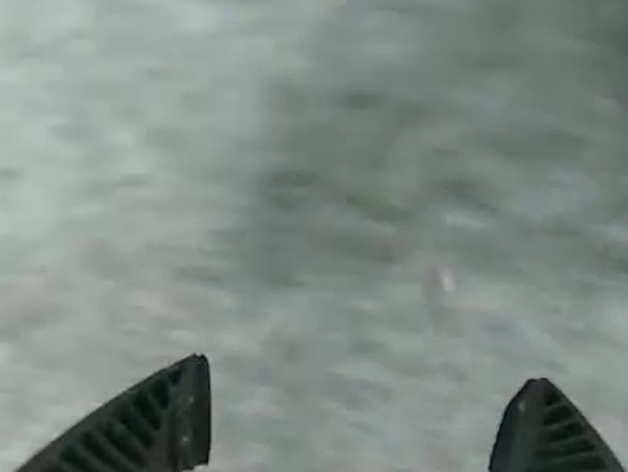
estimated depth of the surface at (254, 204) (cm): 14.1
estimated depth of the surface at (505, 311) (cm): 15.1
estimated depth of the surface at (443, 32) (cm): 13.6
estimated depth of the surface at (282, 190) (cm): 14.1
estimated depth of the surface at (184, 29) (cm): 13.1
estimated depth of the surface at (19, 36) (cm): 12.9
